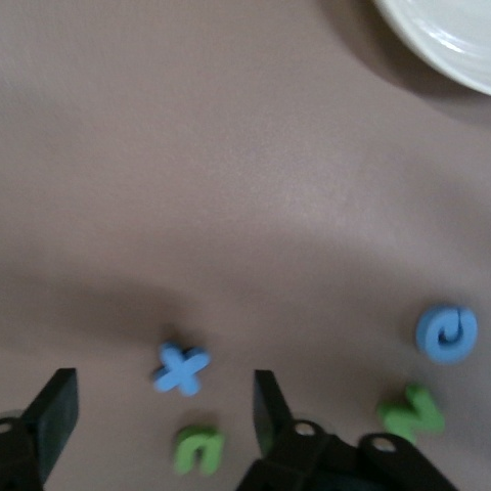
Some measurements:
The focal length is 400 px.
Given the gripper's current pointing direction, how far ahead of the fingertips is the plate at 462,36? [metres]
0.03 metres
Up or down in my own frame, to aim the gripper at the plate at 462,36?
up
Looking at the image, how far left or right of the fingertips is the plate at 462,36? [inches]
5 inches right
